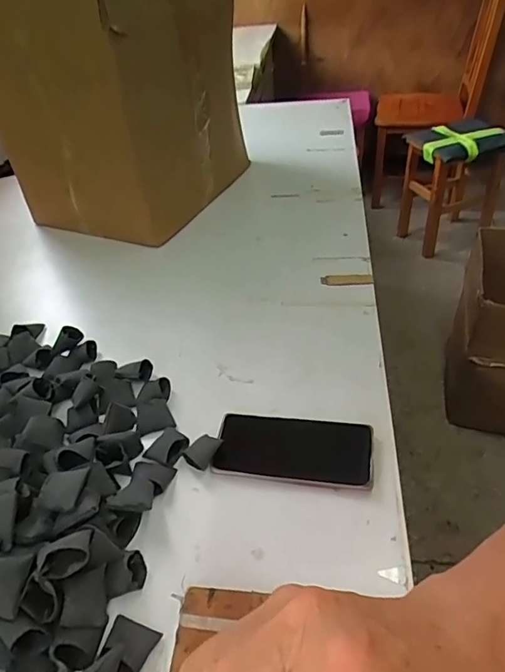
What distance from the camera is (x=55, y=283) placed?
2.885 ft

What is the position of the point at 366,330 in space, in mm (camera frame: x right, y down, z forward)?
(153, -8, 663)

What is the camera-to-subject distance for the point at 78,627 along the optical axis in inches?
15.08

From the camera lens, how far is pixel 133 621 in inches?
15.89

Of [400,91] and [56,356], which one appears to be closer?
[56,356]

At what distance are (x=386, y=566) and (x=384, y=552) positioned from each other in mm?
12

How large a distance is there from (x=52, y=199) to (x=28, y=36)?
28.8 centimetres

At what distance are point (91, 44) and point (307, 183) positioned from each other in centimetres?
49.5

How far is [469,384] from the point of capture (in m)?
1.575

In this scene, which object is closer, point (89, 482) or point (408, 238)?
point (89, 482)

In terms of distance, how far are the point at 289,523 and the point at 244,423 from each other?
0.384 feet

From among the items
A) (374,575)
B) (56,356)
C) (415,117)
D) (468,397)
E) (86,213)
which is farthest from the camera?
(415,117)

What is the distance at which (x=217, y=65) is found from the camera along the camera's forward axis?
84.5 centimetres

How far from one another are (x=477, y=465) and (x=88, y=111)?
1.243 meters

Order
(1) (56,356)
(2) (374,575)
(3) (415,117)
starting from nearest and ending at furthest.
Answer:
(2) (374,575), (1) (56,356), (3) (415,117)

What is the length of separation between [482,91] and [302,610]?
2563 millimetres

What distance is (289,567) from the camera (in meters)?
0.434

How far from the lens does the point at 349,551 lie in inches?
17.39

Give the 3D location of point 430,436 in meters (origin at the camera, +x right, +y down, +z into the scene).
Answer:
(0.504, 0.285, 1.395)

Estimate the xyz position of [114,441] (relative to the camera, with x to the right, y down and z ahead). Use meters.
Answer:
(-0.143, 0.109, 0.509)

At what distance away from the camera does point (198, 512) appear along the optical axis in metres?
0.476

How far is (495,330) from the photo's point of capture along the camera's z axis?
1.190 meters

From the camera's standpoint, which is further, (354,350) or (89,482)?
(354,350)
